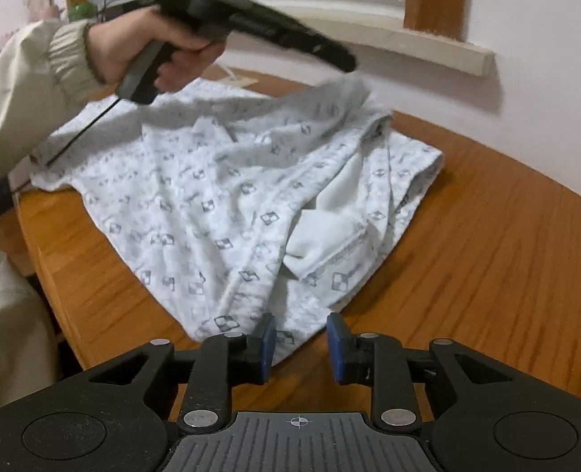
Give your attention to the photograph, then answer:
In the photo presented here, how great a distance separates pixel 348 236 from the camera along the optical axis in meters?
0.183

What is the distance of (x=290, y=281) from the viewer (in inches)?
6.86

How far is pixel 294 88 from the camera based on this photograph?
414mm

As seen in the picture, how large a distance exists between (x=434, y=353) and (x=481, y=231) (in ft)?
0.531

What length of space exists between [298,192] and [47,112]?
0.259m

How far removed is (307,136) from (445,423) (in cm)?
24.4

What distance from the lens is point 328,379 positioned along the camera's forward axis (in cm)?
14.1

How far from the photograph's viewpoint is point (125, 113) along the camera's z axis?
343 mm

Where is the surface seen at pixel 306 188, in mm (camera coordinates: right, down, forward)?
(11, -31, 218)

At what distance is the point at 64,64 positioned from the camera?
22.8cm

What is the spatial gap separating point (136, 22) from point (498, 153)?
36.6 cm

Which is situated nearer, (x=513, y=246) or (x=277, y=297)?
(x=277, y=297)

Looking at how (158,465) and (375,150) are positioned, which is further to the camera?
(375,150)

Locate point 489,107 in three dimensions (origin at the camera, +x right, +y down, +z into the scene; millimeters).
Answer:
(215, -143, 300)

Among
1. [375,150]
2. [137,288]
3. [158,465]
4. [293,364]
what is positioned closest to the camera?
[158,465]

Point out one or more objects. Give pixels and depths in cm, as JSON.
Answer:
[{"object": "wooden table", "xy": [496, 255], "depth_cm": 19.0}]

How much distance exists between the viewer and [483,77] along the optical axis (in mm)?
287

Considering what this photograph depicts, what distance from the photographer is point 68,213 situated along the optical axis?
0.238 m
